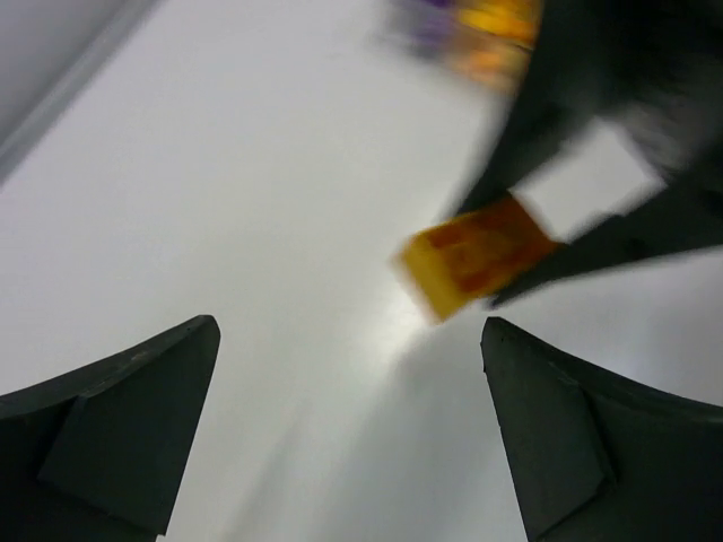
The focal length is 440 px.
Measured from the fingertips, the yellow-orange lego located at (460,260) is 2 in away.
